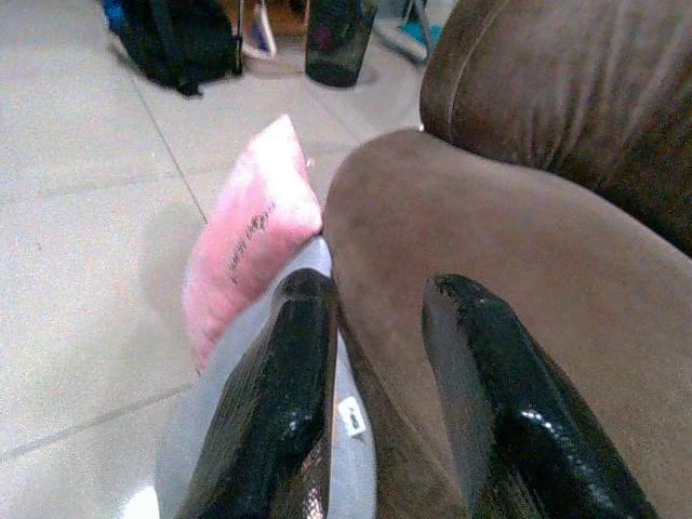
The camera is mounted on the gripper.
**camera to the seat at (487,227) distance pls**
489 millimetres

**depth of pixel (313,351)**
67 millimetres

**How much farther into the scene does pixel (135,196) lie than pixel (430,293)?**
868 millimetres

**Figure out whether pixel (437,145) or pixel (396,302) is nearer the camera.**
Pixel (396,302)

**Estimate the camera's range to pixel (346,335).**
431 millimetres

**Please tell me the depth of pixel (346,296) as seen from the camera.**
436 millimetres

